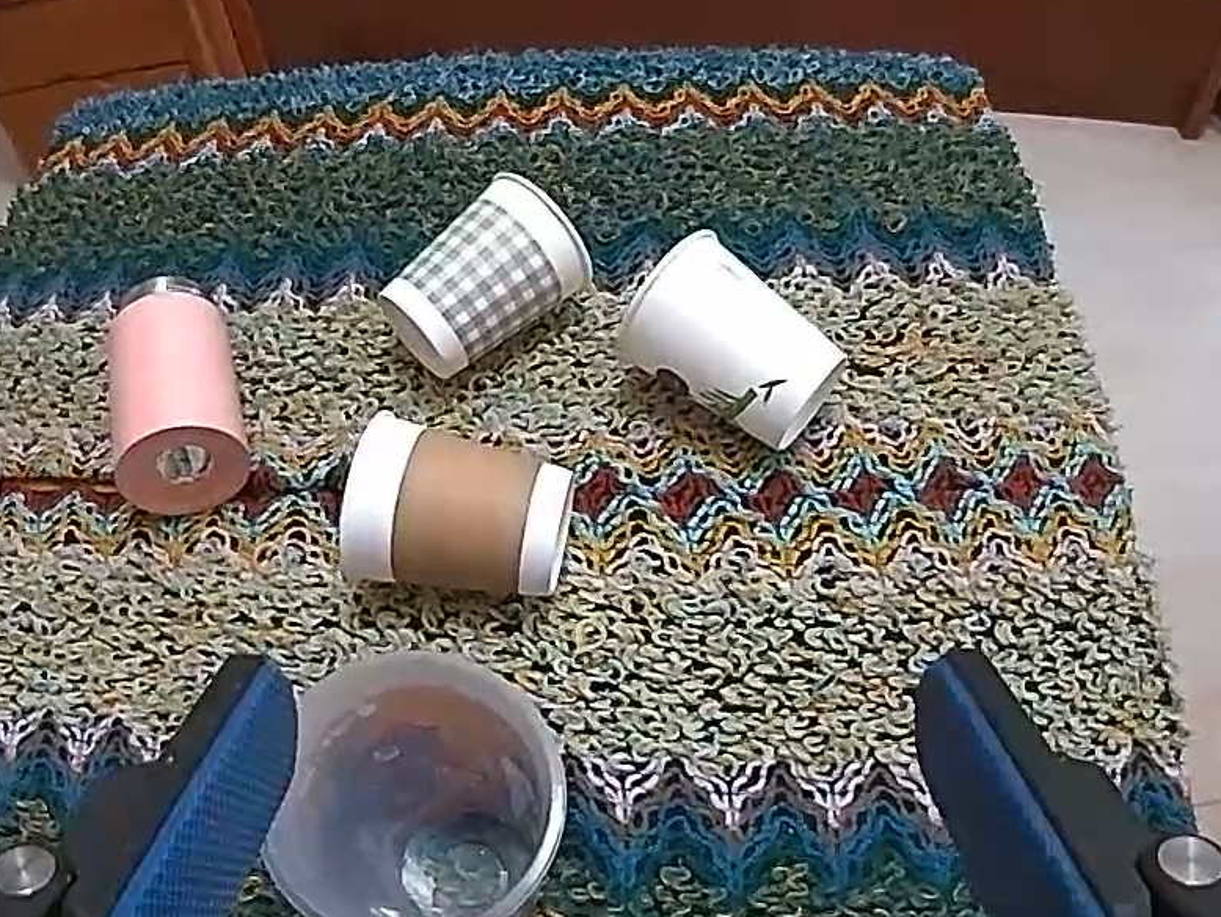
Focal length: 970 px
Horizontally in the image, is the pink tumbler on the left or the right of the brown-sleeved paper cup at (454, 506)?
Answer:
Left
Where is the pink tumbler relative to the grey checked cup at (485, 272) in the image, left or right?
Answer:
Left
In this gripper camera view, is the grey checked cup at (485, 272) narrow enough to fit between fingers that open to 40 millimetres? Return a boolean.
Answer:
False
On the screen, to get to the brown-sleeved paper cup at (454, 506), which vertical direction does the grey checked cup at (485, 272) need to take?
Answer:
Down
